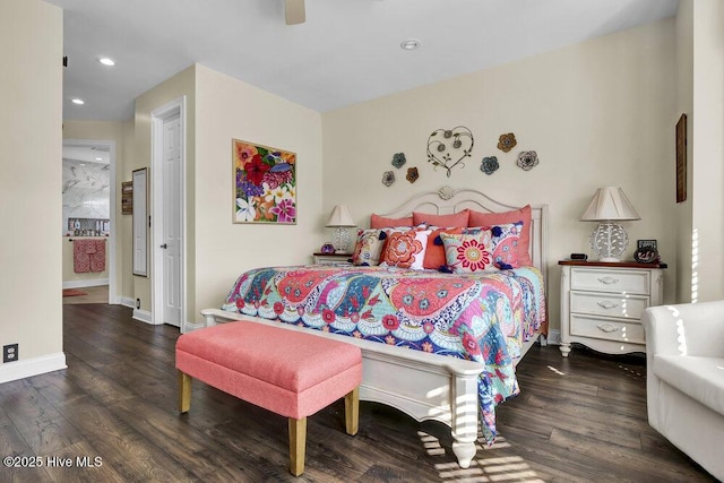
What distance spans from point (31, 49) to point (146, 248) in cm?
242

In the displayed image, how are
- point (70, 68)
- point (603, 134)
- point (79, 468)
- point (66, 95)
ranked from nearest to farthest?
point (79, 468)
point (603, 134)
point (70, 68)
point (66, 95)

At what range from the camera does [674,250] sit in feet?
9.23

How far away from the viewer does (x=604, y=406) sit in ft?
6.88

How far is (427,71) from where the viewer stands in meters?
3.73

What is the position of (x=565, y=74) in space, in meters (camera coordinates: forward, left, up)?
(3.25, -1.79, 1.48)

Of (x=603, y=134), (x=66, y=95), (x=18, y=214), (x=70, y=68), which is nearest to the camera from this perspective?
(x=18, y=214)

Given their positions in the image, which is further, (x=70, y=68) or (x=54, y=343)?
(x=70, y=68)

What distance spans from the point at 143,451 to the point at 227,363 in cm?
52

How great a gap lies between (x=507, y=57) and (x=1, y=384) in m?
4.66

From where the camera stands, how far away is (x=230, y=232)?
3850mm

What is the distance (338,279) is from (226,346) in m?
0.75

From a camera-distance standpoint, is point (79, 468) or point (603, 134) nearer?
point (79, 468)

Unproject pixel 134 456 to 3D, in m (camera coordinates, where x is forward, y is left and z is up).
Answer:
(1.63, 1.01, -0.95)

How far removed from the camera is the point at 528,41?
3.15m

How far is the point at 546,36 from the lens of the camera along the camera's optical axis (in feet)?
10.1

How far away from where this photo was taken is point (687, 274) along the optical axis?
2369mm

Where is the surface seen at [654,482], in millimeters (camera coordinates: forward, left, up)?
(1447, -1147, -945)

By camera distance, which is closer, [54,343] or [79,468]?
[79,468]

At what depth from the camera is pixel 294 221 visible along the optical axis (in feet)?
15.0

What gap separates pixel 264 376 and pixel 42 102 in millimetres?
2648

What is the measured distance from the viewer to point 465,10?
2.71m

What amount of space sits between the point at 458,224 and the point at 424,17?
1776 millimetres
